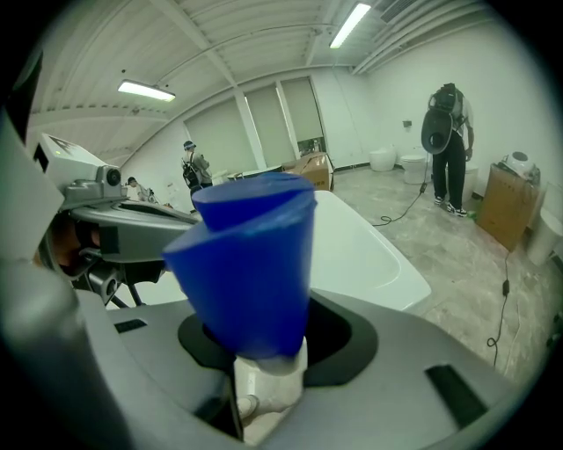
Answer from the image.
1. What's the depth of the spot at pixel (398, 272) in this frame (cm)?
The camera is 25.0 centimeters from the spot at pixel (398, 272).
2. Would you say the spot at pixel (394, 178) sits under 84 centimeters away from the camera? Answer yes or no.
No
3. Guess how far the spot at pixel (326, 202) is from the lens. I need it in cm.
The spot at pixel (326, 202) sits about 67.3 centimeters away.
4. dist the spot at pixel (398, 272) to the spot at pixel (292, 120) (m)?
Best guess: 3.727 meters.
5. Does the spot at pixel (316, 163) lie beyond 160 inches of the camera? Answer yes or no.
No
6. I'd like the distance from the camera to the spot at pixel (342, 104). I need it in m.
2.495 meters from the camera.
